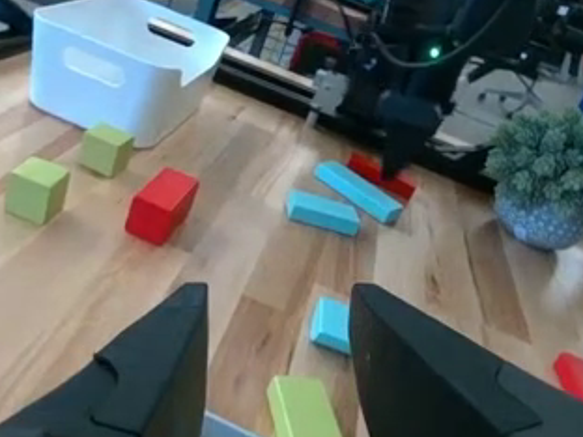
Input: Is the yellow-green cube @ x=36, y=185's width under 6 cm? (Y/N)
Output: Y.
Input: How far are the red block @ x=161, y=204 and the yellow-green cube @ x=36, y=185 from each other? Report lengths in cm.
Output: 8.1
